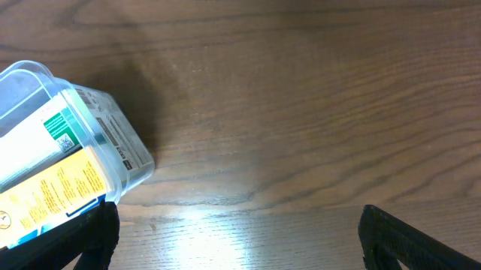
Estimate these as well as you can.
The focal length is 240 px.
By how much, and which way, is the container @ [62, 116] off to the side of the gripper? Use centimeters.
left 14.0
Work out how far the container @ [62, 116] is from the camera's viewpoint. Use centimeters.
19.2
